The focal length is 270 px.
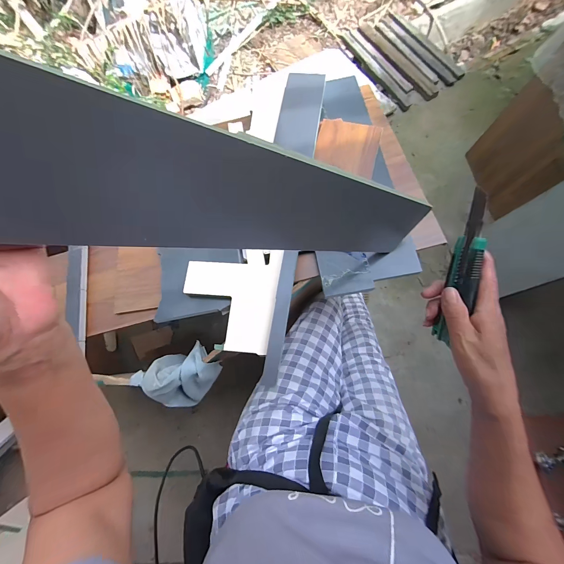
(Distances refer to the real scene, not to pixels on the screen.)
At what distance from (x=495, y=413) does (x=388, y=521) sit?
0.148 meters

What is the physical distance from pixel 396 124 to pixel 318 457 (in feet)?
5.367

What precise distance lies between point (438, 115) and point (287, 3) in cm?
130.8

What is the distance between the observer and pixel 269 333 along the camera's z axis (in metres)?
0.456

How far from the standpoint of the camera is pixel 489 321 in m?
0.269

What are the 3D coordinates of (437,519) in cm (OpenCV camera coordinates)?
(23.0, 35.1, 40.2)

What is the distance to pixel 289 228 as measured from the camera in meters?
0.622

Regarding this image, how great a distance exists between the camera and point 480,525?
322 mm

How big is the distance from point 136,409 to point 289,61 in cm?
207.2

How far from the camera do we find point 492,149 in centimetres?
121.2

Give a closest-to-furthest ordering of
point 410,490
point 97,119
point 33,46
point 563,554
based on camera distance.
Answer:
point 563,554 → point 410,490 → point 97,119 → point 33,46

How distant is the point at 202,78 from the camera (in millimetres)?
1699

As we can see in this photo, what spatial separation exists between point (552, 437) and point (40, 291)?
1.454m

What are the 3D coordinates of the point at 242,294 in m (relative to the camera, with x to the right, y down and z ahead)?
(-0.072, 0.022, 0.495)

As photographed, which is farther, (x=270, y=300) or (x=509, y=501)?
(x=270, y=300)

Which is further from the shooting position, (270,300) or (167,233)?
(167,233)

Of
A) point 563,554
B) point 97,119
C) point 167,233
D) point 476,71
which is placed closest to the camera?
point 563,554

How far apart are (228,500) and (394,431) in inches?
12.03

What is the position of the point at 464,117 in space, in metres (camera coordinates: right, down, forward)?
(0.944, -0.848, 1.405)

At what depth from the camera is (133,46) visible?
1501 millimetres

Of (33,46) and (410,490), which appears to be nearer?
(410,490)

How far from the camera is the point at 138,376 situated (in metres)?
0.528

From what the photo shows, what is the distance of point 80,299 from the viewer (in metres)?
0.572
